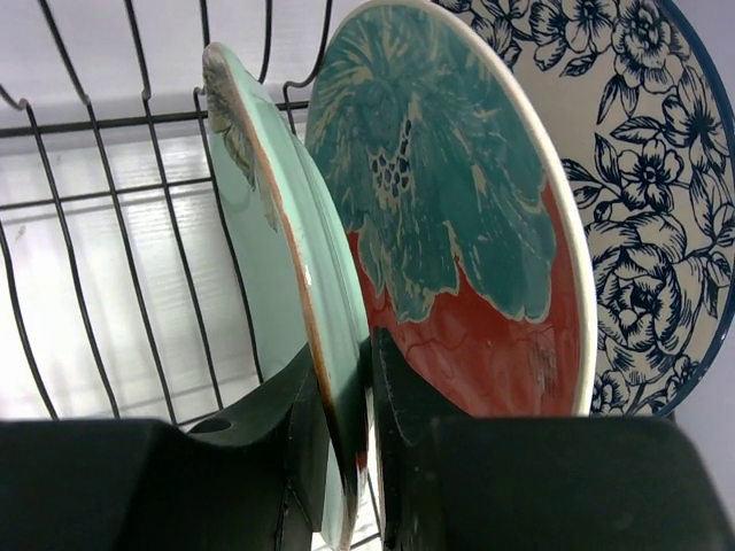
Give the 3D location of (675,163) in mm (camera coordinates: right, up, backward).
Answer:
(98, 37, -143)

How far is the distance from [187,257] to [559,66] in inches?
8.38

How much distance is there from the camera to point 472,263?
173 mm

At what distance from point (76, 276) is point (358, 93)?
0.564 ft

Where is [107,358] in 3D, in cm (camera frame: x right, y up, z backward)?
(-14.4, -4.4, -24.7)

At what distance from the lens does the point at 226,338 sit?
0.272 meters

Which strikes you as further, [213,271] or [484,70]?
[213,271]

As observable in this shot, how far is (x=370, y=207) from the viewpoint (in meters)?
0.240

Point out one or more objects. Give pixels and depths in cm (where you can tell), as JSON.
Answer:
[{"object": "teal-and-red-orange plate", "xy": [459, 230], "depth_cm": 17.5}, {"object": "pale green plate", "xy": [270, 263]}]

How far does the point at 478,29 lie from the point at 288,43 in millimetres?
134

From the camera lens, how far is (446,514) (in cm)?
2.9

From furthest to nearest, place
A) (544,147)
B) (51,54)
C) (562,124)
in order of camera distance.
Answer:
(51,54) > (562,124) > (544,147)

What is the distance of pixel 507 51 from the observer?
0.639 feet

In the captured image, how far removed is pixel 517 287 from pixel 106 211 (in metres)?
0.220

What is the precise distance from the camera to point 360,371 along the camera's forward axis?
12.0cm

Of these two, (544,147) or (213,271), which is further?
(213,271)

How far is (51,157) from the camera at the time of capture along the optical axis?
0.235 meters

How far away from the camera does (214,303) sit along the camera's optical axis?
269 millimetres
